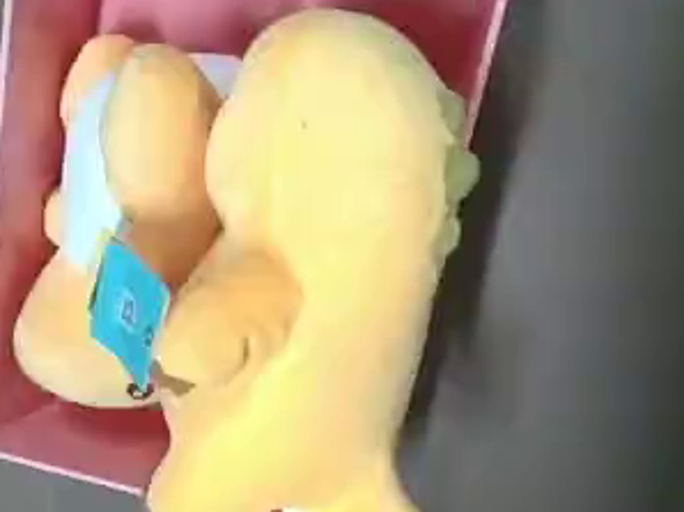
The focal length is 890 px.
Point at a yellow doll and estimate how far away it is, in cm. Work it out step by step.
Pixel: (340, 171)
Endpoints: (293, 507), (339, 13)
Apparent span = √((339 - 293)² + (507 - 13)²) = 496 px
Actual span ≈ 22.4 cm
Distance = focal length · actual span / apparent span = 890 · 22.4 / 496 = 40.2 cm
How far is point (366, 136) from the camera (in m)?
0.37
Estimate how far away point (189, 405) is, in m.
0.40
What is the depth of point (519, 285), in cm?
52.9
